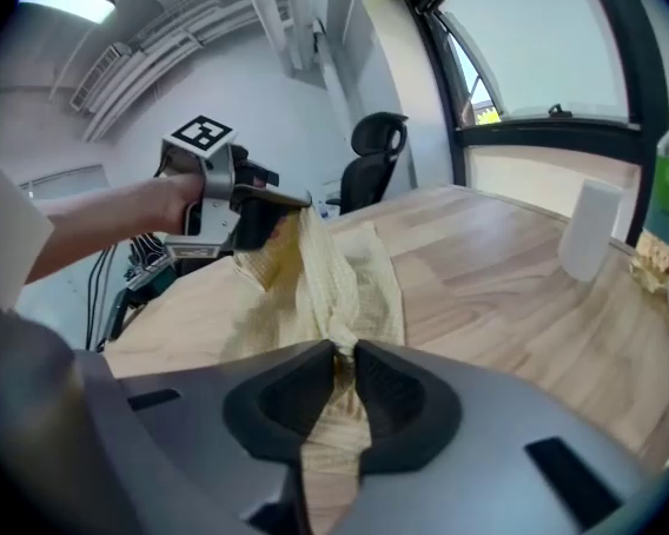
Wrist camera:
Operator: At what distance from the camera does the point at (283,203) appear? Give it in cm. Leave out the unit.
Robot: 20.9
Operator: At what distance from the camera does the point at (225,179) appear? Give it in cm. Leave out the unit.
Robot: 14.4
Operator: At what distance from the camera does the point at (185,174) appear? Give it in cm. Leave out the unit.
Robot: 13.9
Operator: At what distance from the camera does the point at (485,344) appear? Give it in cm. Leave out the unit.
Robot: 11.3
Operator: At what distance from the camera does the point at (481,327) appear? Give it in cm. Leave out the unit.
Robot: 12.7
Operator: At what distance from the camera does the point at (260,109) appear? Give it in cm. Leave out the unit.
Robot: 132.4
